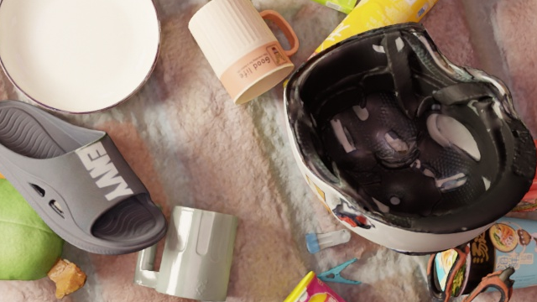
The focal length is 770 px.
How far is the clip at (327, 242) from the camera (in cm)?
94.8
